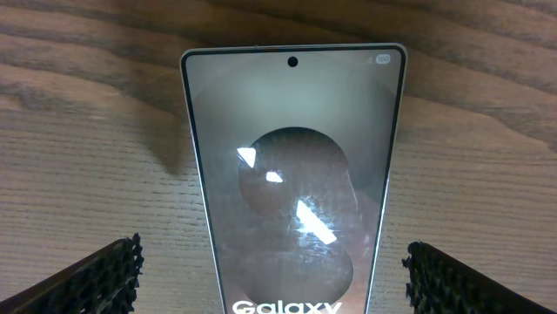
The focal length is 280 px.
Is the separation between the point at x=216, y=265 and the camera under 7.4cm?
No.

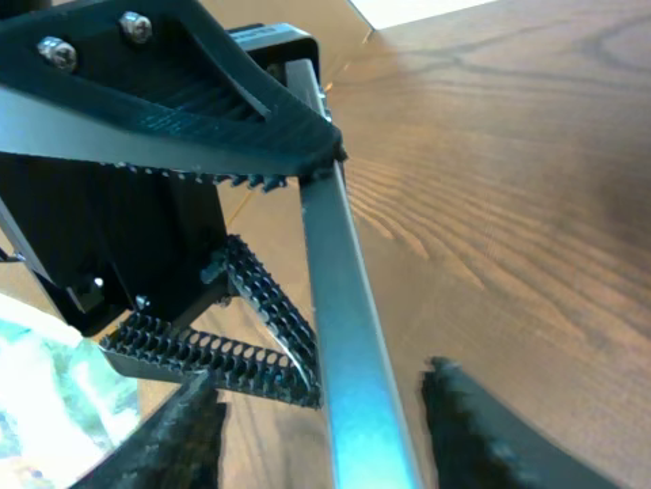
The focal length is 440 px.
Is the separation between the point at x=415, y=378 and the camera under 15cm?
No.

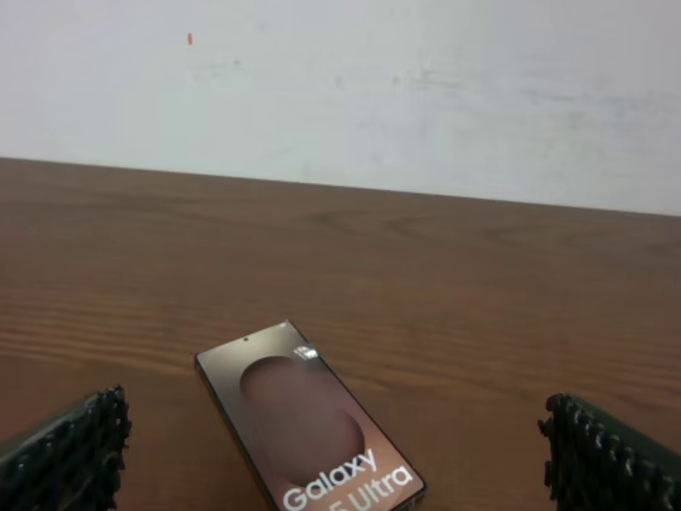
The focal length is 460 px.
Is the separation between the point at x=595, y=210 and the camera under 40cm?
No.

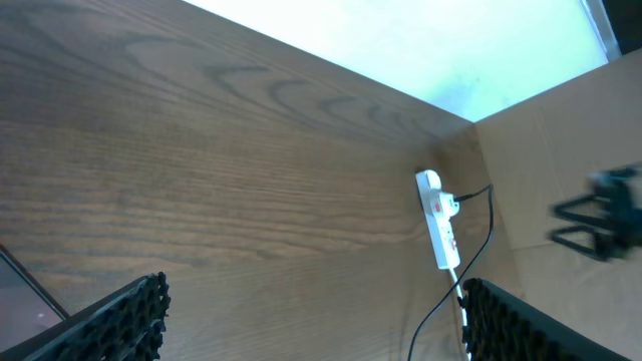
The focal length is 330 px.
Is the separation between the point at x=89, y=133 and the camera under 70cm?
Yes.

